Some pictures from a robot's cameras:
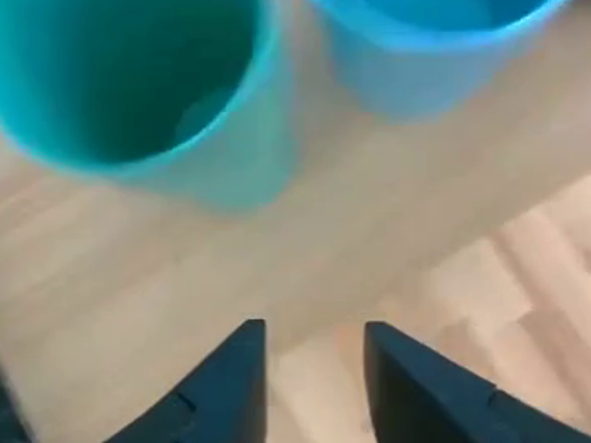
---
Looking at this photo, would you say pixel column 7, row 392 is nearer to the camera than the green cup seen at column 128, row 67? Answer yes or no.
no

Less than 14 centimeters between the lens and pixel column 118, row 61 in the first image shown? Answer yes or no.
no

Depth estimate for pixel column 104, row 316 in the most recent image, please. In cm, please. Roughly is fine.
24

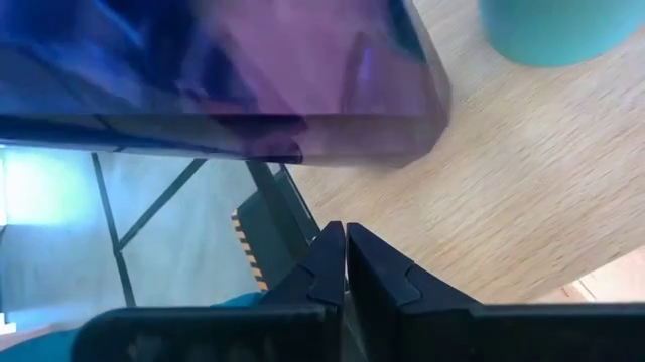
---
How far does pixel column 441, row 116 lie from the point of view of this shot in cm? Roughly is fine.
14

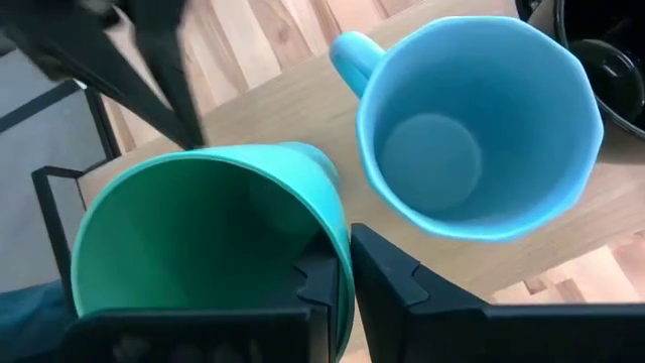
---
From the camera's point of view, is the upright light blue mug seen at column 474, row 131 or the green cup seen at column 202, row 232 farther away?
upright light blue mug

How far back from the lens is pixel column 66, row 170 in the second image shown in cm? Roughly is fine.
263

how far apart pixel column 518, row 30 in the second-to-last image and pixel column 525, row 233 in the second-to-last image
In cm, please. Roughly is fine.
8

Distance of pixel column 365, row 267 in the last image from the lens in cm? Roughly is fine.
9

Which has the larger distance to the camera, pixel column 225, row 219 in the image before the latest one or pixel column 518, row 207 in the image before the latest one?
pixel column 225, row 219 in the image before the latest one

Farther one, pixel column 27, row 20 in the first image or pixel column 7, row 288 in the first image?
pixel column 7, row 288 in the first image

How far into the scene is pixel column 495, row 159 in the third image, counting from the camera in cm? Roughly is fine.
18

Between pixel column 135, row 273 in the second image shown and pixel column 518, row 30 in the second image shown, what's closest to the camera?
pixel column 518, row 30 in the second image shown

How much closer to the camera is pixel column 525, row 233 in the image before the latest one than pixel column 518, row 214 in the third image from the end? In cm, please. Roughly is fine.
11

